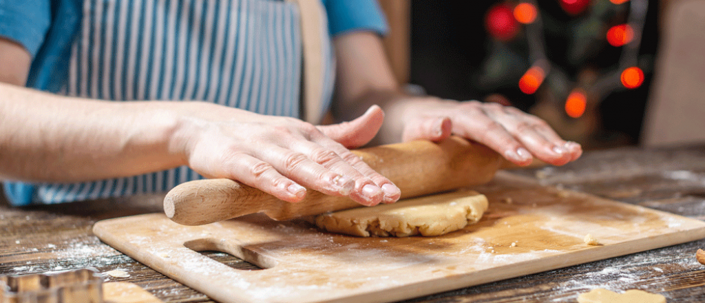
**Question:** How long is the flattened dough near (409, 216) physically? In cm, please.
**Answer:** 12.6

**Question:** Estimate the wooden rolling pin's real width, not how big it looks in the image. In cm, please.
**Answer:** 4.6

